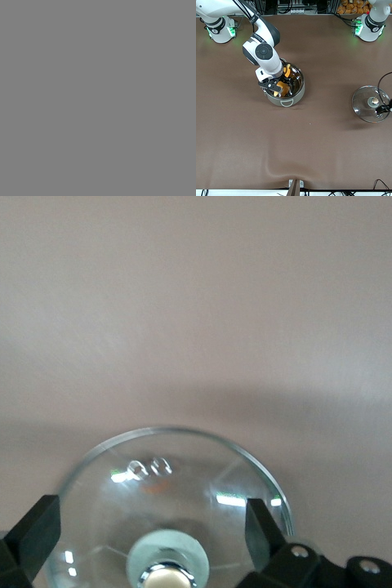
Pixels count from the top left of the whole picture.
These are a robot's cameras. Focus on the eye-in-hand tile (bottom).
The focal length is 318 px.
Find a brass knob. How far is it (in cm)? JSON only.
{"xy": [169, 576], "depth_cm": 24.9}
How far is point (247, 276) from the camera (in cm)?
28.6
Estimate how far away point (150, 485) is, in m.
0.301
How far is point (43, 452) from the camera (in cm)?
29.9
